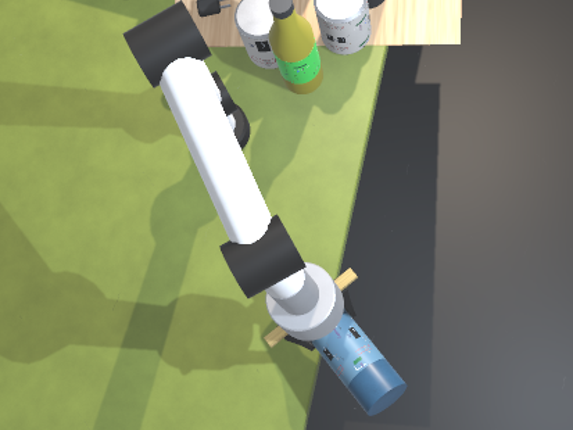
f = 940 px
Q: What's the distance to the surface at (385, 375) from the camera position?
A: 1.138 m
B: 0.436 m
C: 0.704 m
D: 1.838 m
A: A
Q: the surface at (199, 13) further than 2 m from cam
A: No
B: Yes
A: A
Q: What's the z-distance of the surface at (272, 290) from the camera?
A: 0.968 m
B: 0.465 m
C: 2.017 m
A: A
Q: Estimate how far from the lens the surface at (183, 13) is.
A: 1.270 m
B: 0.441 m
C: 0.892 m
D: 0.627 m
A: C
